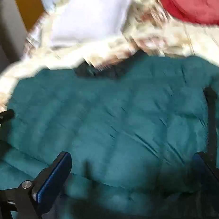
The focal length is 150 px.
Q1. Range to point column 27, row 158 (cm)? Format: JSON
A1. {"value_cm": 18.7}

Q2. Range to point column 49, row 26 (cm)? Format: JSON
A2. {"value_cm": 77.0}

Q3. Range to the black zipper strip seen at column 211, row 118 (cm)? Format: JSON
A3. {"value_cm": 13.7}

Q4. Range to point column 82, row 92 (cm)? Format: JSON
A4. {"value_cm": 24.3}

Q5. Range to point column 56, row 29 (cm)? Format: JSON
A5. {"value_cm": 65.6}

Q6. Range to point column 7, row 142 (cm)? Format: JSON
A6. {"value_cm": 22.3}

